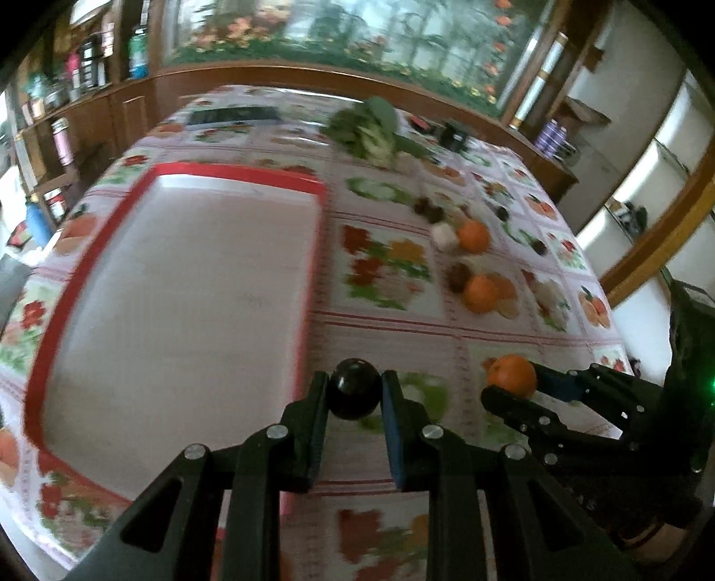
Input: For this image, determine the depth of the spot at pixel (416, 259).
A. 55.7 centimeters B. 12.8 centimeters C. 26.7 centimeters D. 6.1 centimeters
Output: C.
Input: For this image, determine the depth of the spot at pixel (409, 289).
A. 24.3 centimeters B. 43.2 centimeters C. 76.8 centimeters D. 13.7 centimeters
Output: A.
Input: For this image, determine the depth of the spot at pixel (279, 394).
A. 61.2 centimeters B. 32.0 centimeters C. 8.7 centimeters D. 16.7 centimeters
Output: D.
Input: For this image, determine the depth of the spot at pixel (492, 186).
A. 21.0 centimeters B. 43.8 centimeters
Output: B.
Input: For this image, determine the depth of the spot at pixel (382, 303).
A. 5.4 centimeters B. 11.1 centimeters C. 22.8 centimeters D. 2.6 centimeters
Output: C.
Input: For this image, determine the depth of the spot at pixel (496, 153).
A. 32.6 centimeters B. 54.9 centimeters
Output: B.
